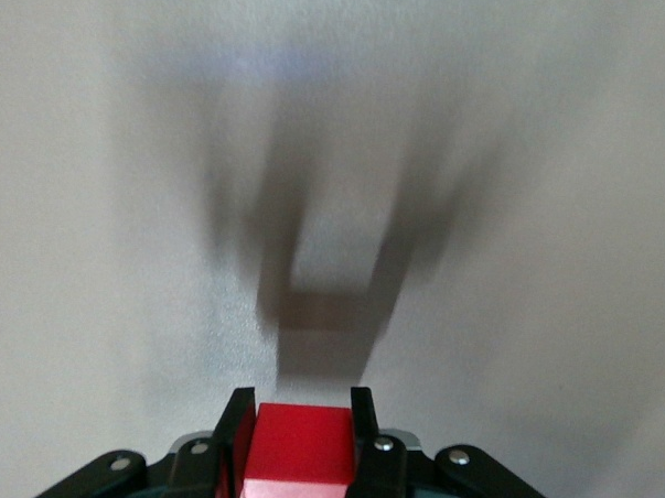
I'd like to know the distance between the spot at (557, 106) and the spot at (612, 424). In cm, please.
About 15.8 centimetres.
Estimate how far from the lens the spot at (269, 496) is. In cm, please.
About 12.7 centimetres.
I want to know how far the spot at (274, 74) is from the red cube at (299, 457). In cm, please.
About 12.1 centimetres.
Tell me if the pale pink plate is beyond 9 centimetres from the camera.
I don't see any pale pink plate in this image.
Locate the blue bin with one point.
I'd need a view that shows the blue bin, and this one doesn't.
